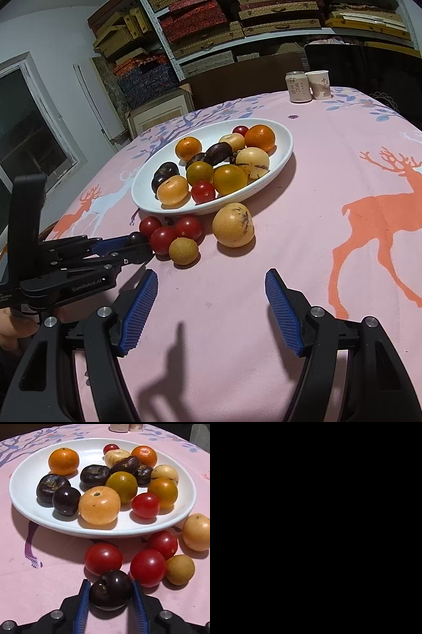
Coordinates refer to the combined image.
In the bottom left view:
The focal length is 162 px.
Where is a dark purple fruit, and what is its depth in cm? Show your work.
Position in the image: (110, 590)
Edges: (96, 607), (127, 575)
Apparent span = sqrt((127 - 96)^2 + (607 - 575)^2) = 45 px
Physical span ≈ 3.2 cm
Distance = focal length * physical span / apparent span = 162 * 3.2 / 45 = 11.5 cm
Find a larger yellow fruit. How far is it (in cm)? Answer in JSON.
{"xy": [199, 531], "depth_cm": 14.3}
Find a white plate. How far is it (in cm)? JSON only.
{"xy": [25, 476], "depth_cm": 19.6}
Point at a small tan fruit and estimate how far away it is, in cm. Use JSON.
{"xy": [180, 569], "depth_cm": 12.5}
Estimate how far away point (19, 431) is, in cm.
87.1
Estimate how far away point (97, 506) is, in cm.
14.7
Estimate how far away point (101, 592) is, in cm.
10.8
